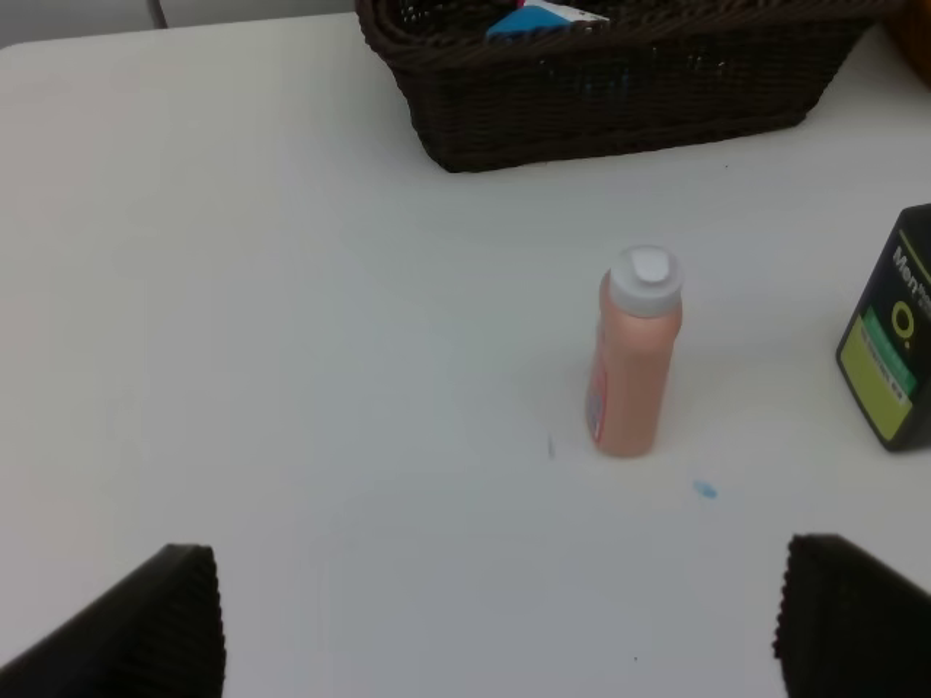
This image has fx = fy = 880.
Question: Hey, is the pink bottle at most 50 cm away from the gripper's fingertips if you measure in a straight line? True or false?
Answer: True.

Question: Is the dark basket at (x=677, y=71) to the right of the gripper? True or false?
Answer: True.

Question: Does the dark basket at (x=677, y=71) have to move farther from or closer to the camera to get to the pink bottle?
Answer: Closer.

